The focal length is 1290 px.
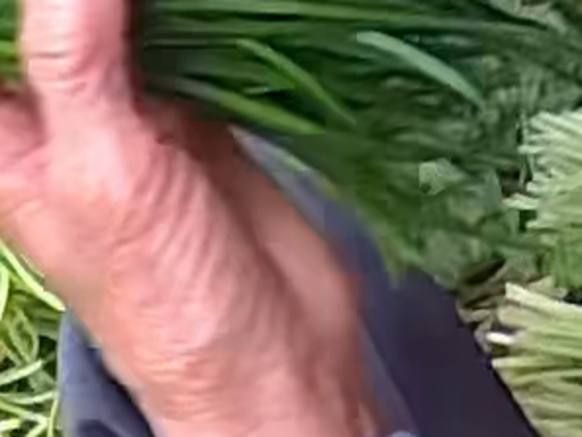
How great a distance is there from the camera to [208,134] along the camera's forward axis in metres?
0.318

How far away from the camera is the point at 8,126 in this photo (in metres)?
0.281

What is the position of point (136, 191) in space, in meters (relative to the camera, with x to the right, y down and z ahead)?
(-0.030, -0.005, 0.254)

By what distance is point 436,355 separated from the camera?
0.440 m

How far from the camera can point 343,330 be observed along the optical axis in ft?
0.949

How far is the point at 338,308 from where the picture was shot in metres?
0.290

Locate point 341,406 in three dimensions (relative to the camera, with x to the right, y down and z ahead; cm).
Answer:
(1.0, 4.0, 28.2)

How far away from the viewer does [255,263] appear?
271 millimetres

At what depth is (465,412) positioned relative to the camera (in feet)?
1.453

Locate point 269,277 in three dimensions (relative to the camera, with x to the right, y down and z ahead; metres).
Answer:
(-0.005, 0.012, 0.273)

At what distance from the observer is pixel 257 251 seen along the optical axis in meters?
0.276

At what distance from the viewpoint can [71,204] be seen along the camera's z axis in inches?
10.16
